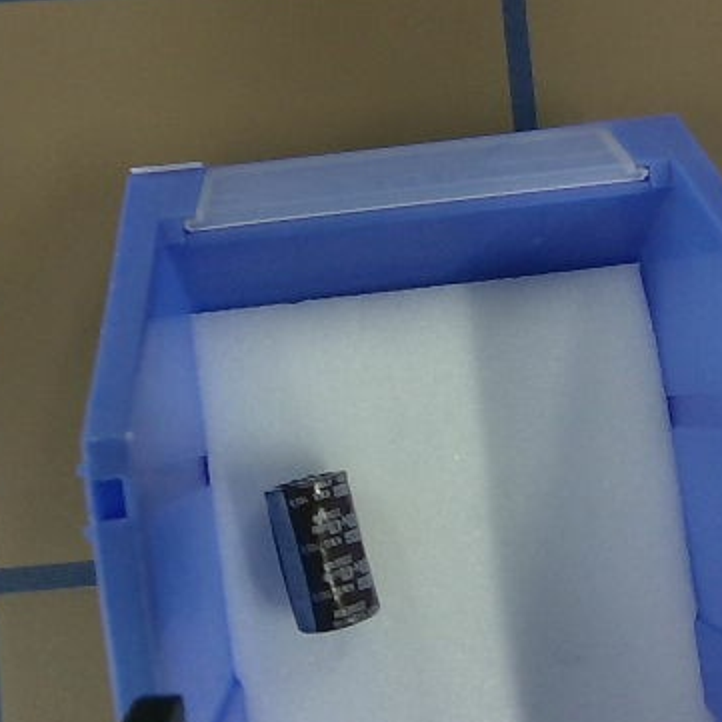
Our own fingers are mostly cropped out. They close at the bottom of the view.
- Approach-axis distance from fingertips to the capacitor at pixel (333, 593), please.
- 0.175 m
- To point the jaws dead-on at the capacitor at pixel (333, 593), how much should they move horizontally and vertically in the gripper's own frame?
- left 0.034 m; down 0.040 m
